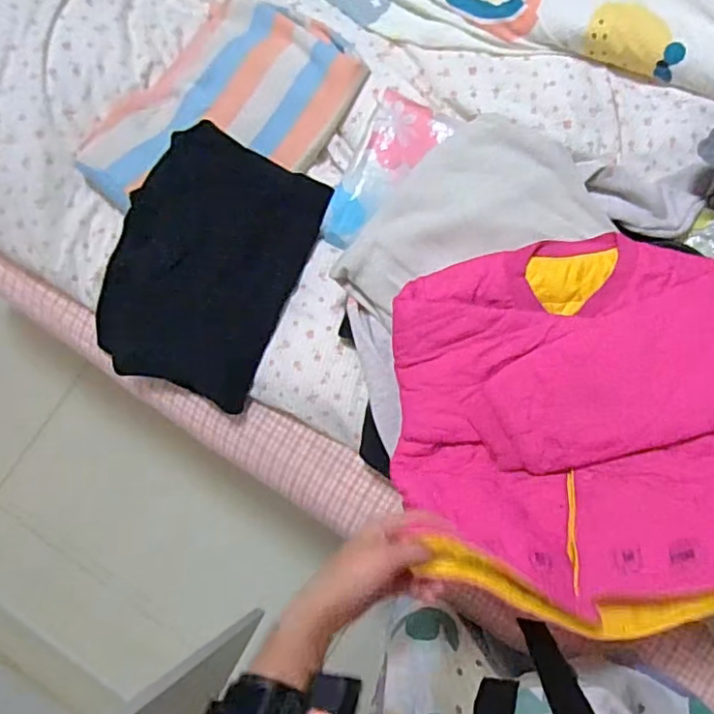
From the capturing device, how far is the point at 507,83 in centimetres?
74.5

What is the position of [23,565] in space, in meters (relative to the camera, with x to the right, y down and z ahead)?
(-0.659, 0.426, 1.404)

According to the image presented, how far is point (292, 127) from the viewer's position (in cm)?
78.5

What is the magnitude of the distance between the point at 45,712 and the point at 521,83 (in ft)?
4.38

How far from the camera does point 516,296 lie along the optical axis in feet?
2.03

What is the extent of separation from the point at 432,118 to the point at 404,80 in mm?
62

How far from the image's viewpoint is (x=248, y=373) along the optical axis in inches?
31.72

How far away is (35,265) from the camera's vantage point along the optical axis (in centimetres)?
85.9

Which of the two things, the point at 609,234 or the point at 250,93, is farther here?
the point at 250,93

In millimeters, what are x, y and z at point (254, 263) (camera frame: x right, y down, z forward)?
(-118, -119, 798)

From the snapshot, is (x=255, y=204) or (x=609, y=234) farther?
(x=255, y=204)

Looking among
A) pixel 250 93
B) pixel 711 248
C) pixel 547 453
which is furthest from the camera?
pixel 250 93

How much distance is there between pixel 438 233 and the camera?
25.93 inches

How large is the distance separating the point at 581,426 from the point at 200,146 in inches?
22.42

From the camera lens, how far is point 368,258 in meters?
0.67

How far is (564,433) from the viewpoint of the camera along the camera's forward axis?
0.60 metres

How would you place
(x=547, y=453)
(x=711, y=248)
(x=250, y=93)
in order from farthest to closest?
1. (x=250, y=93)
2. (x=711, y=248)
3. (x=547, y=453)

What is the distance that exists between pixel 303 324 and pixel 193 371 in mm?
158

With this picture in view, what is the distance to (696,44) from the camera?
681 millimetres

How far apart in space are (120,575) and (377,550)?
3.797 feet

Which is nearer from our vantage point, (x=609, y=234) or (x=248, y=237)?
(x=609, y=234)

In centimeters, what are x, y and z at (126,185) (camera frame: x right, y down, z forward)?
(-26.8, -21.1, 79.7)

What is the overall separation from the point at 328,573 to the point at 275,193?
0.49 meters
